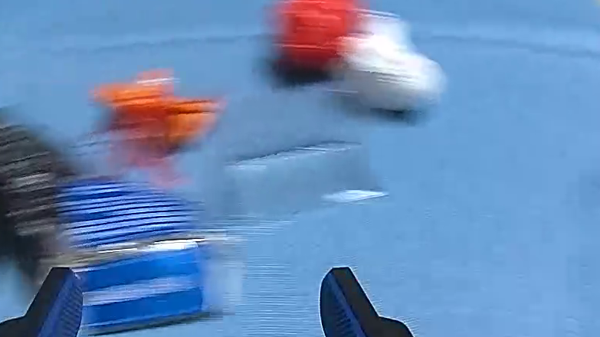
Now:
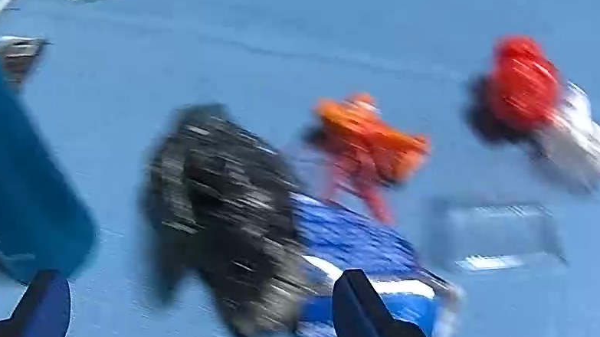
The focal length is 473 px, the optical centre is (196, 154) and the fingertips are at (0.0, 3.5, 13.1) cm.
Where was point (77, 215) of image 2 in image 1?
out of view
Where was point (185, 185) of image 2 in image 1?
out of view
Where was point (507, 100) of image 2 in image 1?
[289, 42]
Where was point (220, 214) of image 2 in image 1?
out of view
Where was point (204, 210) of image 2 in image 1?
out of view
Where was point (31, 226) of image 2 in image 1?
out of view
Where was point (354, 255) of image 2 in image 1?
[117, 224]
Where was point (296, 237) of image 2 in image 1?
[57, 216]
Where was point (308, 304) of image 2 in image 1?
[91, 274]
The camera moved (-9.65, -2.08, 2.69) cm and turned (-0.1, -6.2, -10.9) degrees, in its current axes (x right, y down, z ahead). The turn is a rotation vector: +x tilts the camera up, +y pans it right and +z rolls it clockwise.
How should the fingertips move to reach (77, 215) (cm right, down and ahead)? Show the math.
Match in image 1: out of view, so can't triangulate
Estimated depth ≈ 26.2 cm
Right of the camera ≈ -6.8 cm
Down from the camera ≈ 3.5 cm
Offset = (right, down, depth) − fingertips = (-6.8, 3.5, 26.2) − (0.0, 3.5, 13.1) = (-6.8, 0.0, 13.1) cm
Between the fingers? no
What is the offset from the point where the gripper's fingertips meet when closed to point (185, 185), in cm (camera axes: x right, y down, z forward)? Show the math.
Match in image 1: out of view, so can't triangulate
Estimated depth ≈ 22.6 cm
Right of the camera = (x − centre x) × depth / focal length = (185 − 196) × 22.6 / 473 = -0.5 cm
Down from the camera = (y − centre y) × depth / focal length = (185 − 154) × 22.6 / 473 = 1.5 cm
Offset = (right, down, depth) − fingertips = (-0.5, 1.5, 22.6) − (0.0, 3.5, 13.1) = (-0.5, -2.0, 9.5) cm
Between the fingers? no
